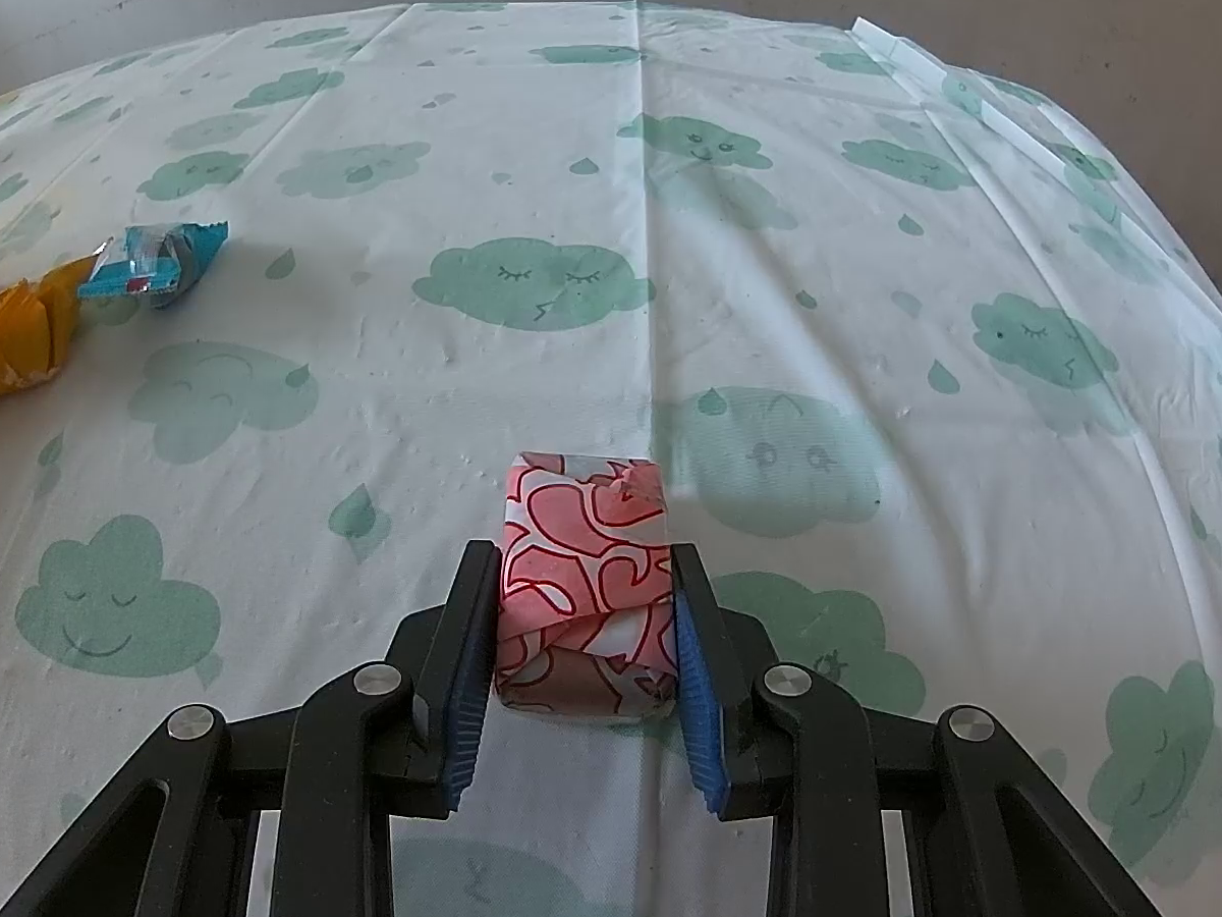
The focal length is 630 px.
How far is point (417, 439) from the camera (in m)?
0.152
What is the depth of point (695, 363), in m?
0.169
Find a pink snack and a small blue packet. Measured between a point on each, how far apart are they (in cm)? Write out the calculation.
Pink snack: at (586, 593), depth ≈ 9.9 cm
Small blue packet: at (156, 262), depth ≈ 16.4 cm
Difference in the image plane ≈ 15.4 cm
Depth difference = 16.4 − 9.9 = 6.5 cm
Distance = √(difference in the image plane² + depth difference²) = √(15.4² + 6.5²) = 16.7 cm
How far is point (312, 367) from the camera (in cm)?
16.7
